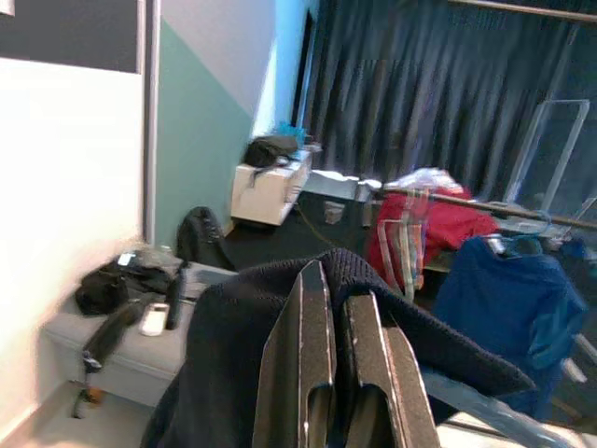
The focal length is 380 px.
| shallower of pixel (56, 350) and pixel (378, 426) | Pixel (378, 426). |
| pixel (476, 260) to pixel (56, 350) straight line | 1129 mm. |
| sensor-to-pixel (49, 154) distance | 898 mm. |
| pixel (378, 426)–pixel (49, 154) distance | 1054 mm. |
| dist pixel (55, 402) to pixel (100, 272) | 400 mm. |
